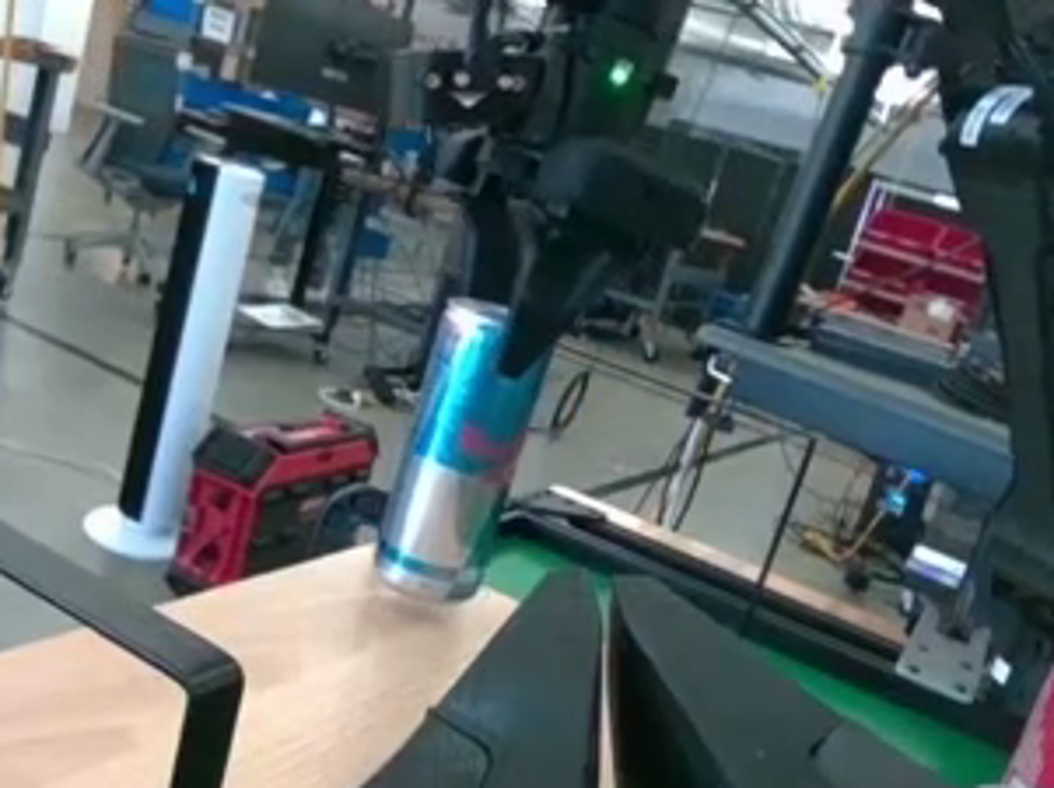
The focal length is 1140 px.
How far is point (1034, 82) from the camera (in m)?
0.551
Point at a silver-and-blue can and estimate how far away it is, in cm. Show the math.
Position in the image: (470, 425)
Opposite edges: (421, 593), (503, 311)
Span in pixels = sqrt((503 - 421)**2 + (593 - 311)**2) = 294 px
True span ~ 13.7 cm
Depth = focal length * true span / span in pixels = 1140 * 13.7 / 294 = 53.1 cm
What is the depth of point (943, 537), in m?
0.768
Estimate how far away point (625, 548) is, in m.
0.833
